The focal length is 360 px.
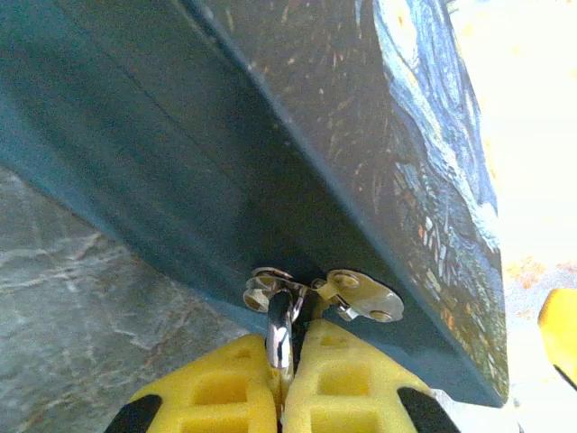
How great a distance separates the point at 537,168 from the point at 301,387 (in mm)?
637

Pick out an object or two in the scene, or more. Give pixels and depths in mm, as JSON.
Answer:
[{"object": "blue starry-painting box", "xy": [270, 135], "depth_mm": 47}, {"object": "hasp", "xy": [359, 295], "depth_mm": 72}]

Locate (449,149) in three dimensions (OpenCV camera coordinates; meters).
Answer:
(0.048, -0.020, 0.102)

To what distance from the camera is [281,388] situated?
0.217 feet

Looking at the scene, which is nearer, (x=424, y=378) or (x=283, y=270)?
(x=283, y=270)

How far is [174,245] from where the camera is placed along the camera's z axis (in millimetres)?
87

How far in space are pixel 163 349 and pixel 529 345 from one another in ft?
2.013

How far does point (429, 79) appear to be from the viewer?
3.82 inches

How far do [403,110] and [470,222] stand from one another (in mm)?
52

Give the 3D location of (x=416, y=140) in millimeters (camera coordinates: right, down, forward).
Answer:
(30, -17, 80)

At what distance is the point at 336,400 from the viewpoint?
60 mm

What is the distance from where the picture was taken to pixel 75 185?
0.078 meters

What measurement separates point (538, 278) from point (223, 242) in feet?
2.028

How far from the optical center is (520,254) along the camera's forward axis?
1.819 ft

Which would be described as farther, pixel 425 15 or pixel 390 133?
pixel 425 15

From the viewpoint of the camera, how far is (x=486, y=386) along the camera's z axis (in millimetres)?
99

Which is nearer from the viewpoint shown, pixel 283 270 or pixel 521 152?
pixel 283 270

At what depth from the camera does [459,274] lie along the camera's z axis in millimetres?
92
